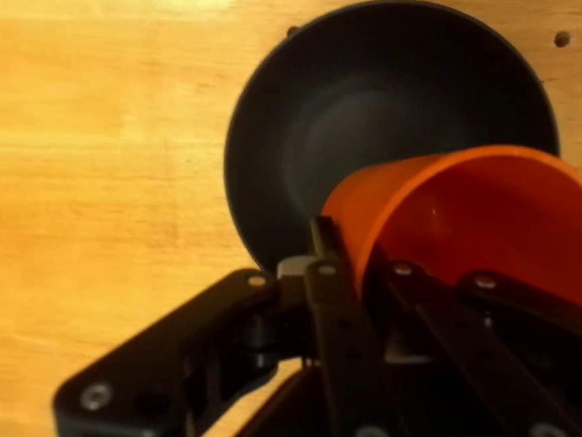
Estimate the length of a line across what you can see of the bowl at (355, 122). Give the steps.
Physical span ≈ 15.9 cm
Edge pixels: (224, 173), (519, 54)
Span in pixels = √((519 - 224)² + (173 - 54)²) = 318 px
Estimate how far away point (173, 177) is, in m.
0.345
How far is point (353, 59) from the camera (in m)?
0.297
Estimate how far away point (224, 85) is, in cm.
32.9
